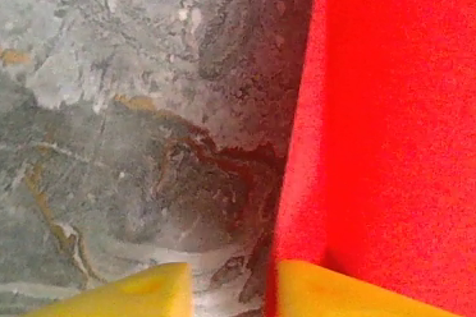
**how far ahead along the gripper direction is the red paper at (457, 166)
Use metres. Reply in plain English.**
0.016 m or so.

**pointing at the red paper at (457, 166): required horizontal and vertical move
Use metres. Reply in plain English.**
The offset is 0.045 m right and 0.017 m up.

